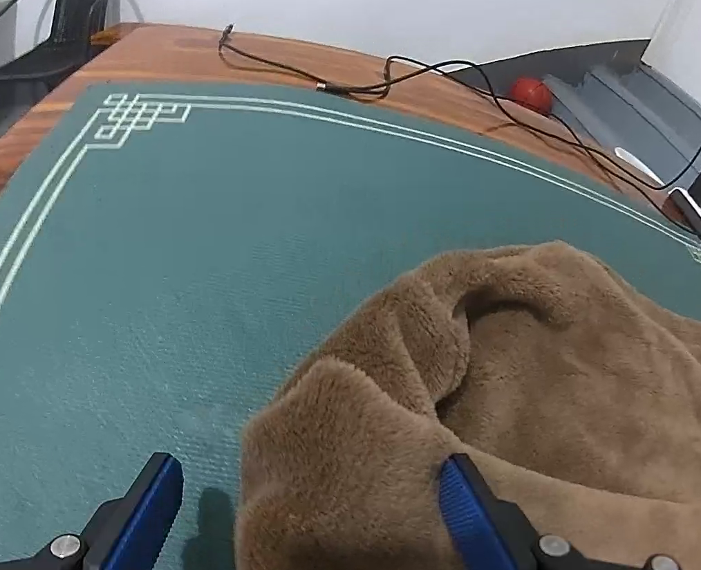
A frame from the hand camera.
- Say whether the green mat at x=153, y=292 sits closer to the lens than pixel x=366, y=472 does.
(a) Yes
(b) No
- (b)
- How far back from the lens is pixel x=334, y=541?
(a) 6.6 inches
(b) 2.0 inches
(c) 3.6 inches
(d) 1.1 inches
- (c)
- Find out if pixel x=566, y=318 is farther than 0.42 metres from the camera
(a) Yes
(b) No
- (b)
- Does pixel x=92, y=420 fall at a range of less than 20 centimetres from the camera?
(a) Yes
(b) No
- (a)
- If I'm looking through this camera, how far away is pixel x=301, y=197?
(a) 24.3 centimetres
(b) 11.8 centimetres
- (a)
